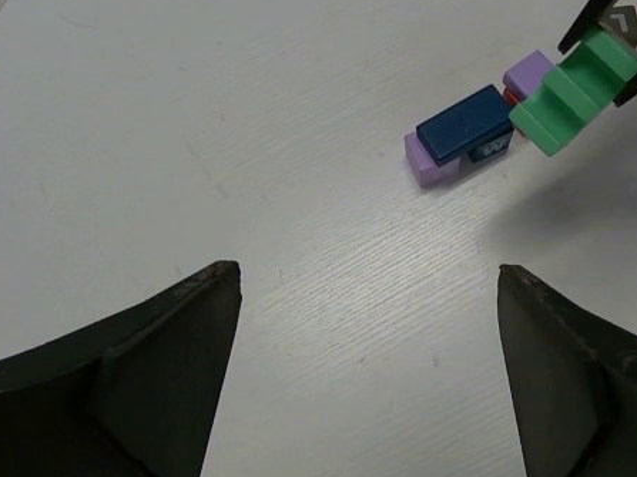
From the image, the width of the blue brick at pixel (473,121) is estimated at 3.3cm.
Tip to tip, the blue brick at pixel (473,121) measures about 6.2cm.
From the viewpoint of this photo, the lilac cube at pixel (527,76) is 37.2cm away.
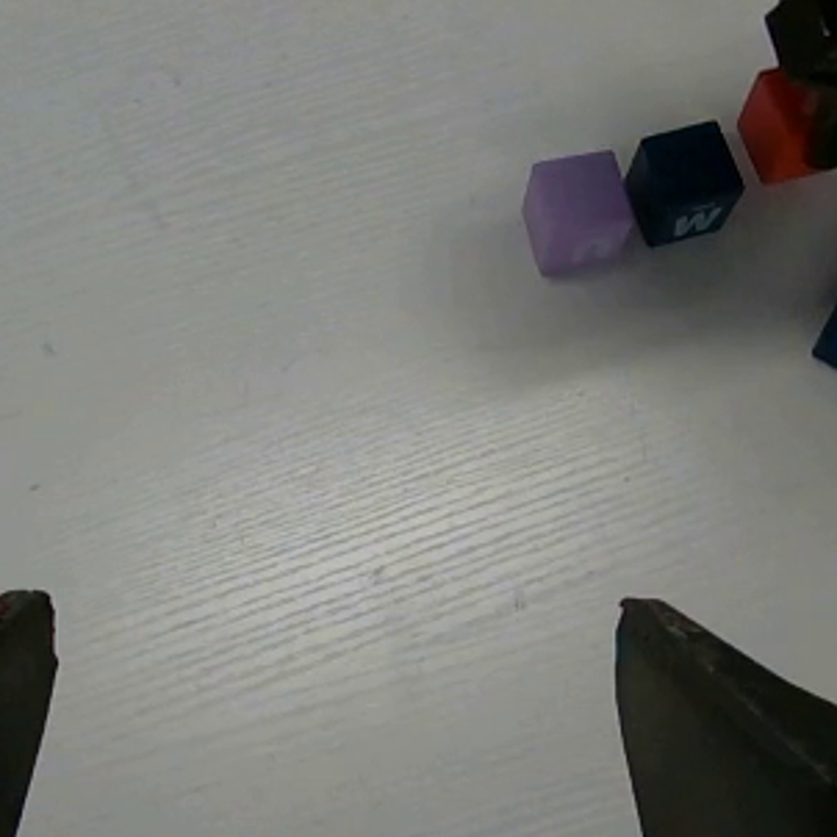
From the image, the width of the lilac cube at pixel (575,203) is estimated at 3.5cm.
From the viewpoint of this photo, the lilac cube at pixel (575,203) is 37.6cm away.
